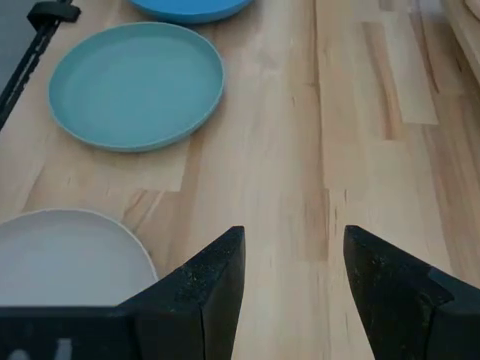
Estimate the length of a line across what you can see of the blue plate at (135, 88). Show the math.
Actual size ~ 18.4 cm
Edge pixels: (49, 87), (223, 87)
Size in pixels = 223 - 49 = 174 px
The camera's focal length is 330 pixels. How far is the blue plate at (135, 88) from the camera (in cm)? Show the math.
Distance from the camera = focal length * actual size / size in pixels = 330 * 18.4 / 174 = 34.9 cm
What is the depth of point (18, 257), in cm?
26.5
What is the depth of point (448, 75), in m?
0.403
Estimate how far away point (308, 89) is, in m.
0.378
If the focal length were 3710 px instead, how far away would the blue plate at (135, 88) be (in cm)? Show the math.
Distance from the camera = focal length * actual size / size in pixels = 3710 * 18.4 / 174 = 392.3 cm
